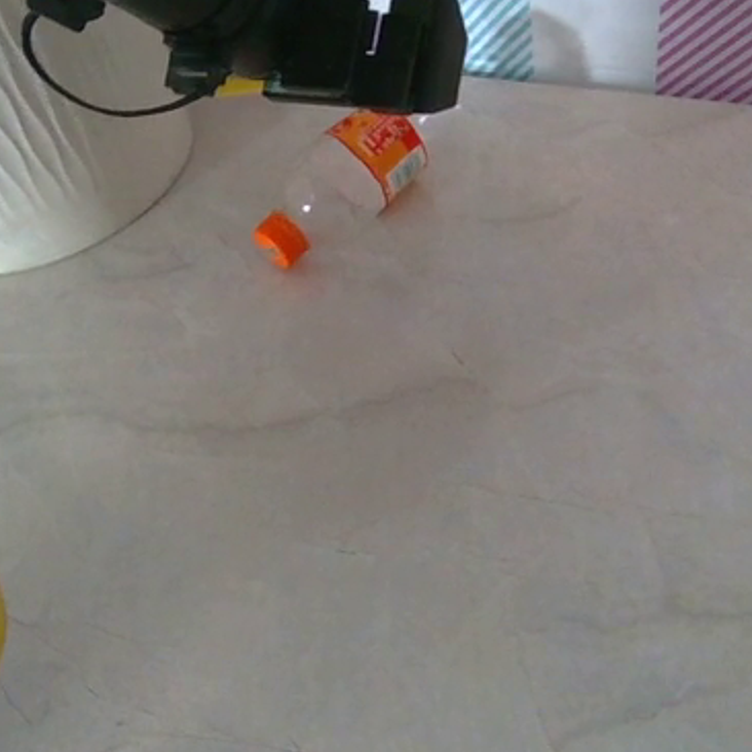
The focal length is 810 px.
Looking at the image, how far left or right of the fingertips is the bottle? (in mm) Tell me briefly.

From here, 20 mm left.

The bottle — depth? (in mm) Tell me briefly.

Close to 475 mm.

